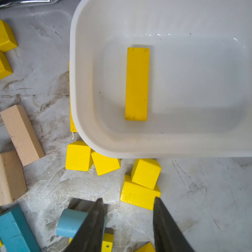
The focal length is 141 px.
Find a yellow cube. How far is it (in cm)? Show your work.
Location: (146, 173)
Edges: (133, 167), (158, 176)
Apparent span = √((158 − 133)² + (176 − 167)²) = 27 px
True span ≈ 3.3 cm
Depth = focal length × true span / apparent span = 141 × 3.3 / 27 = 17.2 cm
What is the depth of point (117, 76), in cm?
20.0
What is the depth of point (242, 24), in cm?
17.7
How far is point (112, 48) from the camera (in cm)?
19.8
